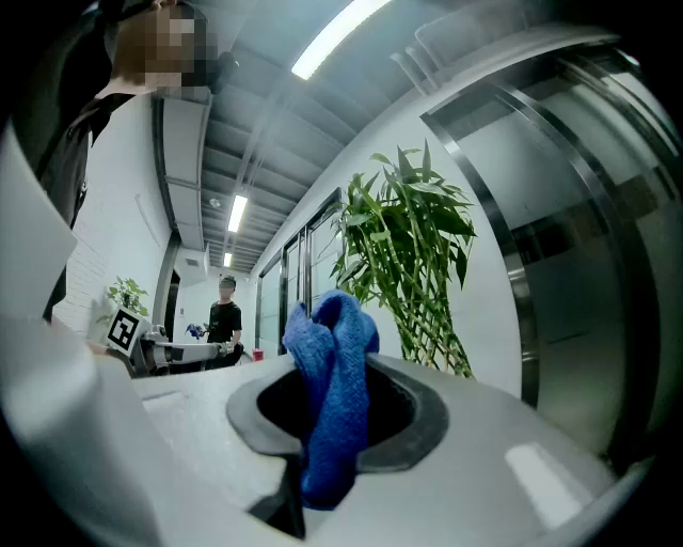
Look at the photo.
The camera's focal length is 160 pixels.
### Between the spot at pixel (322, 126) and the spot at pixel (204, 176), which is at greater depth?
the spot at pixel (204, 176)

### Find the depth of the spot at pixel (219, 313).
1.55 m

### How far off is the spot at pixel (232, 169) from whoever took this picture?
2.03 m

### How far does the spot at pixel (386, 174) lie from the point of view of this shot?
0.56 m

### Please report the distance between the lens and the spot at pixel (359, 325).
0.10 m

